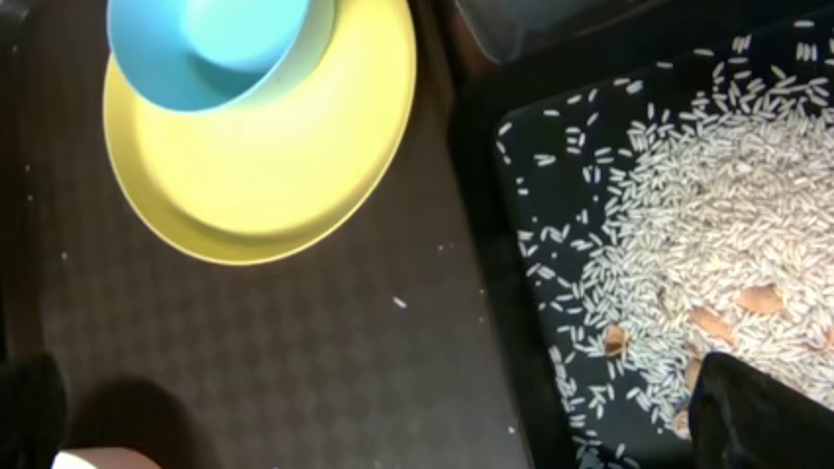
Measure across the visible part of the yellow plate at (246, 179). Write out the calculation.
Real size: about 18.1 cm
Edges: (136, 211), (405, 2)
Apparent size = sqrt((405 - 136)^2 + (211 - 2)^2) = 341 px
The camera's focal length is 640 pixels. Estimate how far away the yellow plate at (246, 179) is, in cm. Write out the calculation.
Distance from the camera = focal length * real size / apparent size = 640 * 18.1 / 341 = 34.0 cm
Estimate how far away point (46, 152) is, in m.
0.397
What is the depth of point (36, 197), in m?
0.396
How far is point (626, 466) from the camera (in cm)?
25.3
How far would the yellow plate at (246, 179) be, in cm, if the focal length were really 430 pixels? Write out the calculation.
Distance from the camera = focal length * real size / apparent size = 430 * 18.1 / 341 = 22.8 cm
